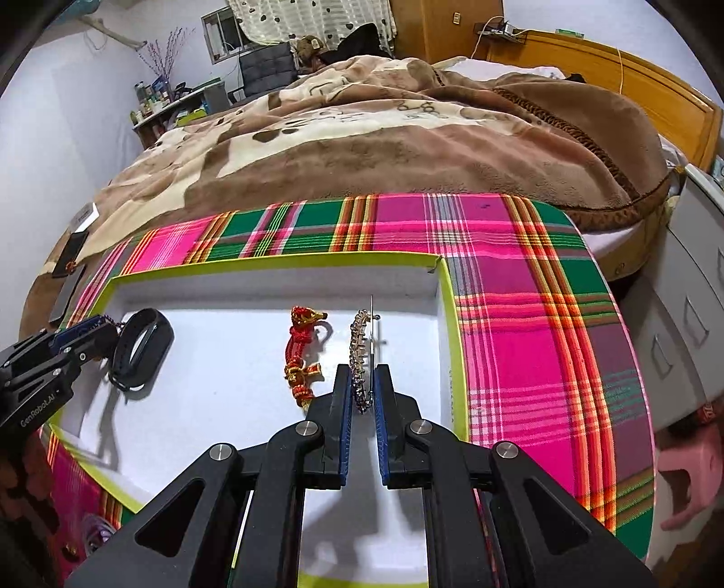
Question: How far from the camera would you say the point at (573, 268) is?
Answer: 160 mm

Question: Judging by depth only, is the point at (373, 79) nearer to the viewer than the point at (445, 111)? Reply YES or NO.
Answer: NO

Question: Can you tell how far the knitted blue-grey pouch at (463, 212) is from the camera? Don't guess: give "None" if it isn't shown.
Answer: None

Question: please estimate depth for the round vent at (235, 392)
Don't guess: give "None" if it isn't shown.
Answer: None

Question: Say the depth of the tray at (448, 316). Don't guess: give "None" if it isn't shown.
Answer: 124 mm

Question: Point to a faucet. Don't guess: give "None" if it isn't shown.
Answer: None

